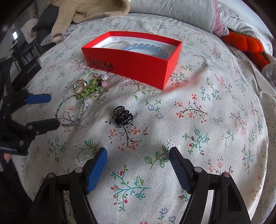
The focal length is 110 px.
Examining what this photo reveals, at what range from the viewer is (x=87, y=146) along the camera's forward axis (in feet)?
0.397

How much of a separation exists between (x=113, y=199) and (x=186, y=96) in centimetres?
17.6

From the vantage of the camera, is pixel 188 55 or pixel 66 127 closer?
pixel 66 127

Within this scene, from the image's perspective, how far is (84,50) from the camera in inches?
6.20

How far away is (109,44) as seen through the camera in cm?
18.8

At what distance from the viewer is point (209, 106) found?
155 mm

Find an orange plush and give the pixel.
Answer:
(245, 44)

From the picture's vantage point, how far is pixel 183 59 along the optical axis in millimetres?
205

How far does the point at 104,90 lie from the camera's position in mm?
169

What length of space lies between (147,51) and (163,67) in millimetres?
67

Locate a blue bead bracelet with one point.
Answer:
(148, 48)

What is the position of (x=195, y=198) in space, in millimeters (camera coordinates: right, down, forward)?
(35, 47, 45)

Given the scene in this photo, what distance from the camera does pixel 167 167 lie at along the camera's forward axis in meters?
0.113

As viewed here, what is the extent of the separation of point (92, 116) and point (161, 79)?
0.372ft

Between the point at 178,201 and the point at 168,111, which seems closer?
the point at 178,201

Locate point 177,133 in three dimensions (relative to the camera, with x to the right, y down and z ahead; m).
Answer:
(0.052, 0.017, 0.134)

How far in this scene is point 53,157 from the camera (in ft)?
0.377

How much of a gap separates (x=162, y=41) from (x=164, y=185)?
23.7 centimetres

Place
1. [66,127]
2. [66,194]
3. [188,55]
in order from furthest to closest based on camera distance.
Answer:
[188,55], [66,127], [66,194]
